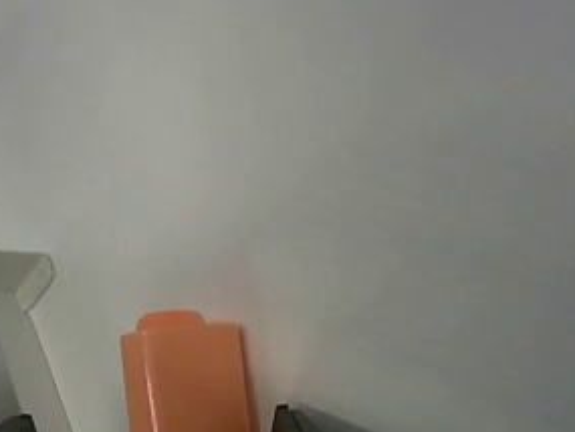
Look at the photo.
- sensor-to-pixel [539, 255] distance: 11.8 cm
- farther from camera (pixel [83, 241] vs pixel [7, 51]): Pixel [7, 51]
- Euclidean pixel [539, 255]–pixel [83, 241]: 11.5 cm
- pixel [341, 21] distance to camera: 14.6 cm
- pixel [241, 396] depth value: 14.8 cm
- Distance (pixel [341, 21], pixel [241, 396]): 7.0 cm
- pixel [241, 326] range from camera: 15.5 cm
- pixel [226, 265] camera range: 16.0 cm
